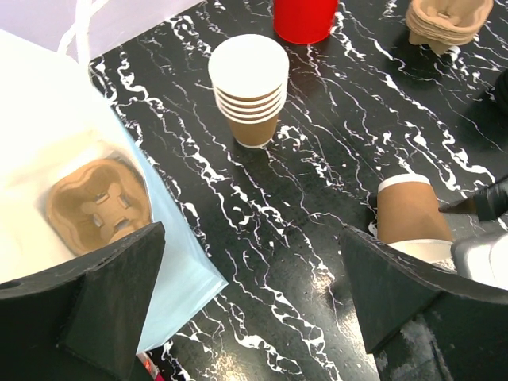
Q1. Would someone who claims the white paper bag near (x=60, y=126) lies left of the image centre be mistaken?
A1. no

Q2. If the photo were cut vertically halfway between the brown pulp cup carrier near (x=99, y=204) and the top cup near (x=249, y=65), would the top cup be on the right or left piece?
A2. right

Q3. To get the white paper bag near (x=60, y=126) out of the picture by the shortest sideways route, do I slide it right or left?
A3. left

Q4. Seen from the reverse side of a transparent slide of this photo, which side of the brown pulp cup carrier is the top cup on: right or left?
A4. left

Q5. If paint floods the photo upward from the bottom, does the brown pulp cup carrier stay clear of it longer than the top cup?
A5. no

